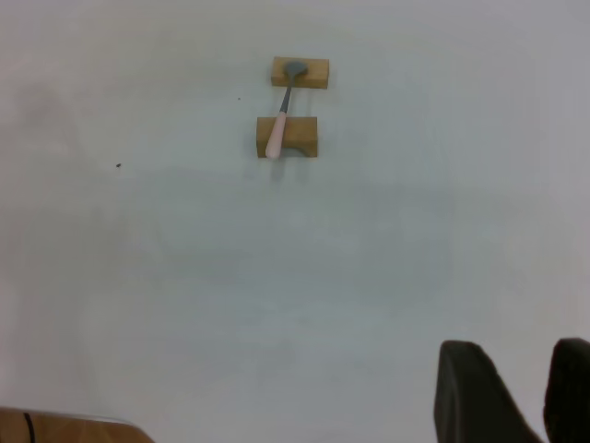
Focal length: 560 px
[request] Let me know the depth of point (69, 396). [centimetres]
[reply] ~46.0 centimeters
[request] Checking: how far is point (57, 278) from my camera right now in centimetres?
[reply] ~50.9 centimeters
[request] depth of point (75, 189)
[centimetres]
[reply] ~55.4 centimeters
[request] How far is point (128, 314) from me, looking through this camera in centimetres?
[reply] ~49.3 centimeters
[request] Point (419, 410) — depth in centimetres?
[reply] ~45.4 centimeters
